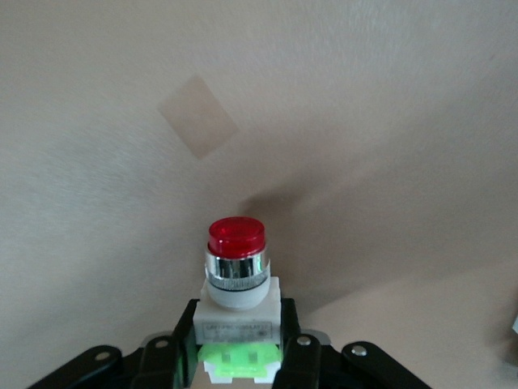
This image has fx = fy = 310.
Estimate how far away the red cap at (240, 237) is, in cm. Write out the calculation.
True span: about 2.2 cm
Edges: (210, 237), (264, 237)
Span in pixels = 264 - 210 = 54 px
Depth = focal length * true span / span in pixels = 310 * 2.2 / 54 = 12.6 cm
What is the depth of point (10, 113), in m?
0.136
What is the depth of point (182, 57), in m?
0.127
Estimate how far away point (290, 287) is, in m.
0.160
